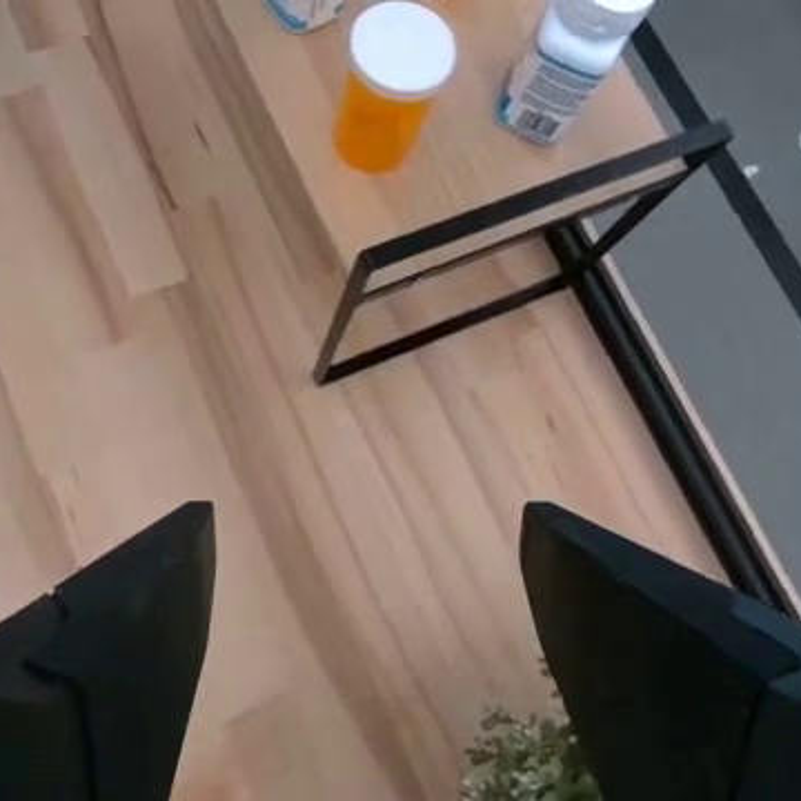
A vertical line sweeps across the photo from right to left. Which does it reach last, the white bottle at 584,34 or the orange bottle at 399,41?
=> the orange bottle
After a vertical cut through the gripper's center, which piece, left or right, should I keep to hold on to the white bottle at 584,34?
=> right
